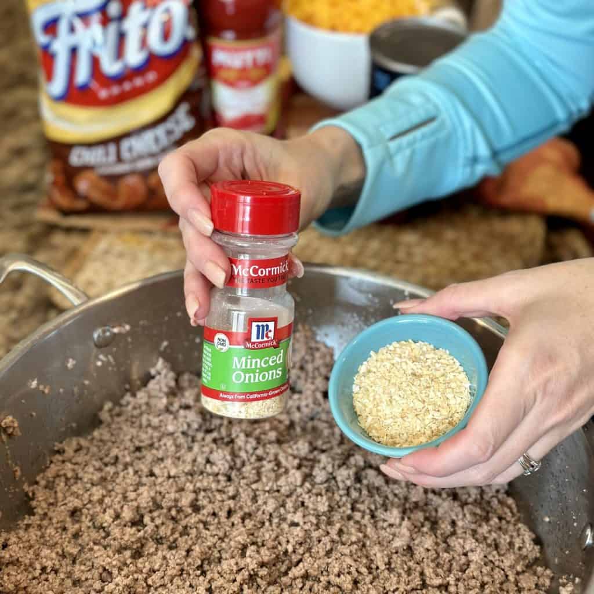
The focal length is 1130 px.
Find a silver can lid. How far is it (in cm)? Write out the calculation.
Pixel: (412, 43)
Endpoints: (370, 50), (466, 33)
Size in the image = √((466 - 370)² + (50 - 33)²) = 97 px
Real size ≈ 6.6 cm
Depth = focal length × real size / size in the image = 1130 × 6.6 / 97 = 76.9 cm
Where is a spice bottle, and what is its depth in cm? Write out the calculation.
Pixel: (250, 301)
Endpoints: (243, 417), (257, 181)
Size in the image = √((257 - 243)² + (417 - 181)²) = 236 px
Real size ≈ 11.0 cm
Depth = focal length × real size / size in the image = 1130 × 11.0 / 236 = 52.7 cm
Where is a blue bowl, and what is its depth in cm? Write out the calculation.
Pixel: (387, 337)
Endpoints: (330, 406), (473, 338)
Size in the image = √((473 - 330)² + (406 - 338)²) = 158 px
Real size ≈ 7.7 cm
Depth = focal length × real size / size in the image = 1130 × 7.7 / 158 = 55.1 cm
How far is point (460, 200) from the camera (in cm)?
86.1
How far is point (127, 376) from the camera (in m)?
0.61
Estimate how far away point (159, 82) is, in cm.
76.6
